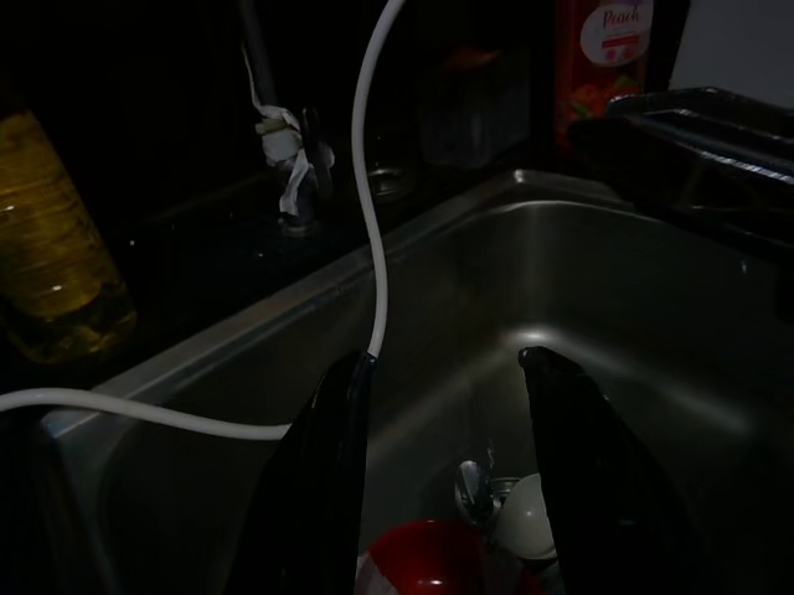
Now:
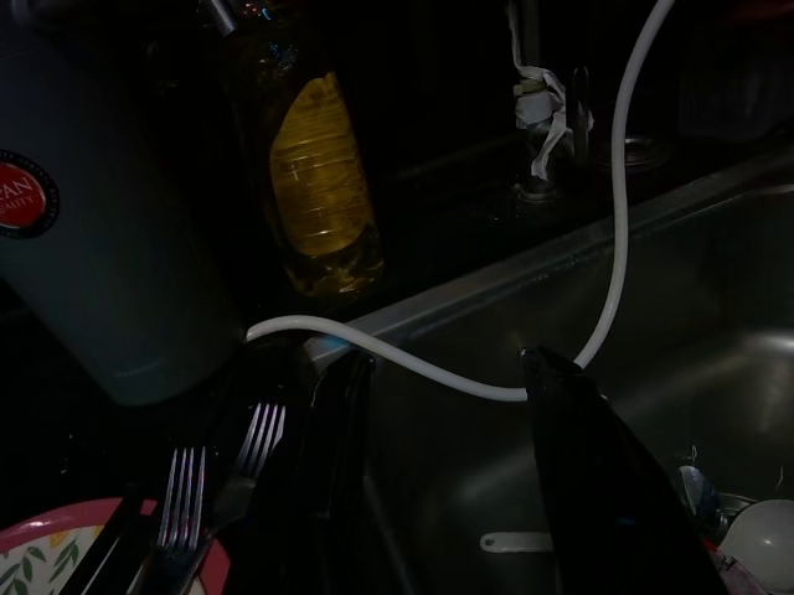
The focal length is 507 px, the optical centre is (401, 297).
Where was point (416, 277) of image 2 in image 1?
[175, 325]
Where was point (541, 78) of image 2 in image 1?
[281, 117]
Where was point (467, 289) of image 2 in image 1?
[232, 331]
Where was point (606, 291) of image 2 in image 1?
[375, 313]
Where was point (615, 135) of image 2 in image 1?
[358, 169]
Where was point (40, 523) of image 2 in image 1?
out of view
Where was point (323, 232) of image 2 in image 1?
[56, 288]
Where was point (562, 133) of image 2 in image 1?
[306, 169]
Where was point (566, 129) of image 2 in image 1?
[308, 165]
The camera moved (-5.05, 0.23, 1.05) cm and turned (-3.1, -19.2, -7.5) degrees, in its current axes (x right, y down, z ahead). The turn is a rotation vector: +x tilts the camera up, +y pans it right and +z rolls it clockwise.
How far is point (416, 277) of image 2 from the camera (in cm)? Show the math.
In image 1: (175, 325)
Lens distortion: small
Corrected for the turn = (175, 325) rotated by (3.1, 19.2, 7.5) degrees = (358, 280)
Parallax in x = 358 - 416 = -58 px
Pixels from centre = 358 - 401 = -43 px
Depth = (focal length × move right - pixels from centre × move ahead) / parallax = (507 × (-5.05) - (-43) × 1.05) / (-58) = (-2560.35 - (-45.15)) / (-58) = -2515.2 / (-58) = 43.4 cm
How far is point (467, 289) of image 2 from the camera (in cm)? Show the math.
In image 1: (232, 331)
Lens distortion: small
Corrected for the turn = (232, 331) rotated by (3.1, 19.2, 7.5) degrees = (406, 292)
Parallax in x = 406 - 467 = -61 px
Pixels from centre = 406 - 401 = 5 px
Depth = (focal length × move right - pixels from centre × move ahead) / parallax = (507 × (-5.05) - 5 × 1.05) / (-61) = (-2560.35 - 5.25) / (-61) = -2565.6 / (-61) = 42.1 cm
